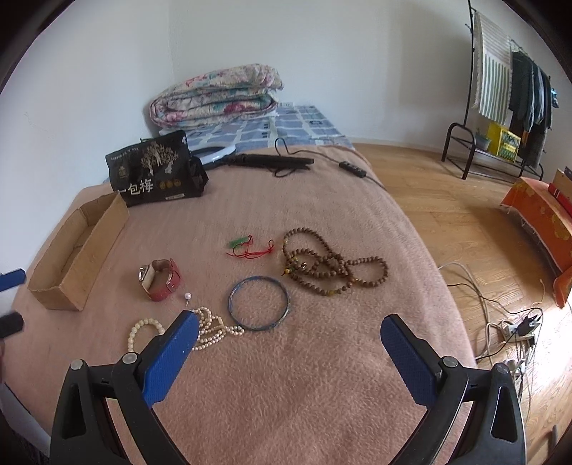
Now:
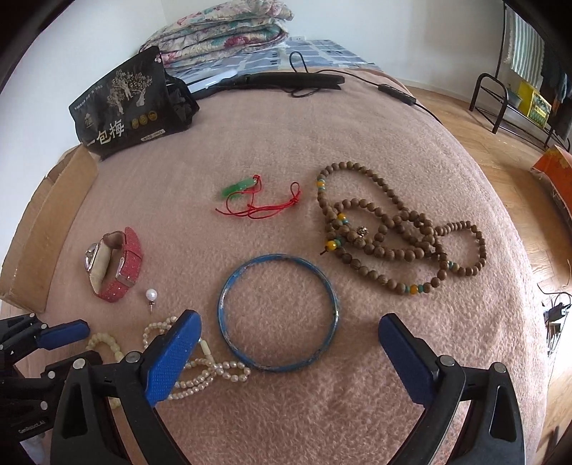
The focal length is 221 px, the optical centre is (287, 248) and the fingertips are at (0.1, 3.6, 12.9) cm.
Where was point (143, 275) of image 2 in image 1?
[181, 286]
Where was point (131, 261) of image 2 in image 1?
[175, 278]
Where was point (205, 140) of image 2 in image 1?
[216, 208]
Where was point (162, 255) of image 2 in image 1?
[194, 276]
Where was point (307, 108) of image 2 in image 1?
[284, 188]
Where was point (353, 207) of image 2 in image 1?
[302, 252]
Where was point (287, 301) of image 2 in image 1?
[264, 297]
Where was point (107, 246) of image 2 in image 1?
[153, 268]
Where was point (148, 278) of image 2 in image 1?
[185, 288]
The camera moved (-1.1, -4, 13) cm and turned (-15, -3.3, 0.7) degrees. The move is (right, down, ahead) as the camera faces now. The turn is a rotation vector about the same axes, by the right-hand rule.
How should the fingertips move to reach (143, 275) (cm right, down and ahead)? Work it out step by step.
Same point in image 1: (181, 286)
Lens distortion: too large to triangulate
Depth ≈ 14.3 cm
Right of the camera ≈ -11.1 cm
Down from the camera ≈ 2.1 cm
Offset = (right, down, depth) - fingertips = (-11.1, 2.1, 14.3) - (0.1, 3.6, 12.9) = (-11.2, -1.5, 1.4) cm
Would the fingertips close on that exact spot? no
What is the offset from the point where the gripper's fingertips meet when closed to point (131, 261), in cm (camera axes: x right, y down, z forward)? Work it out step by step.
Same point in image 1: (175, 278)
Lens distortion: too large to triangulate
Depth ≈ 13.6 cm
Right of the camera ≈ -11.8 cm
Down from the camera ≈ 1.0 cm
Offset = (right, down, depth) - fingertips = (-11.8, 1.0, 13.6) - (0.1, 3.6, 12.9) = (-11.9, -2.6, 0.7) cm
Would the fingertips close on that exact spot? no
